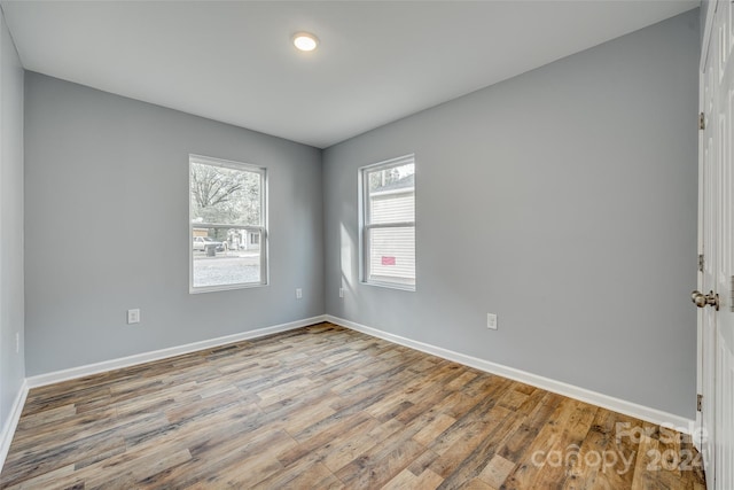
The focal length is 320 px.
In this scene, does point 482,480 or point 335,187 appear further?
point 335,187

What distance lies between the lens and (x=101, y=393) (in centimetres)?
242

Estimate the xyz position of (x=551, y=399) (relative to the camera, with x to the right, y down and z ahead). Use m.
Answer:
(1.32, 1.11, 2.26)

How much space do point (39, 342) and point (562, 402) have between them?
400 centimetres

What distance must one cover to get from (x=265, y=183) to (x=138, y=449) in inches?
114

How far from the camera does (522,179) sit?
8.34ft

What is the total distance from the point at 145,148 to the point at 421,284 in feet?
9.87

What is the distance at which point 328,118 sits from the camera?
345 cm

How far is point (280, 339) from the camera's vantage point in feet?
12.2

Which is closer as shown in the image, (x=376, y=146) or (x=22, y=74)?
(x=22, y=74)

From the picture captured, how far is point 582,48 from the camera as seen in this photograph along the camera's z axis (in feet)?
7.27

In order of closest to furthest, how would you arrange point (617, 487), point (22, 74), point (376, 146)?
1. point (617, 487)
2. point (22, 74)
3. point (376, 146)

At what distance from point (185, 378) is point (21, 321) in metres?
1.20

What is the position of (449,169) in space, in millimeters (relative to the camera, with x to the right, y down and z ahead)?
(787, -726, 3037)

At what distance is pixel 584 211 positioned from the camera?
2.23 meters

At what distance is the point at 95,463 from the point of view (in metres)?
1.66

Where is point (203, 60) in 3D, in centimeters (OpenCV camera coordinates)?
(-121, -137, 235)

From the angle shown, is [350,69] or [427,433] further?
[350,69]

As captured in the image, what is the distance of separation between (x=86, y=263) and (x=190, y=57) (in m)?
1.93

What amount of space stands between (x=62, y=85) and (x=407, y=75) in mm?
2844

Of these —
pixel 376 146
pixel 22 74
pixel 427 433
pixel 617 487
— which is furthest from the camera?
pixel 376 146

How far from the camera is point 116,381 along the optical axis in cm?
261

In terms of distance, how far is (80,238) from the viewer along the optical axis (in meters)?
2.69
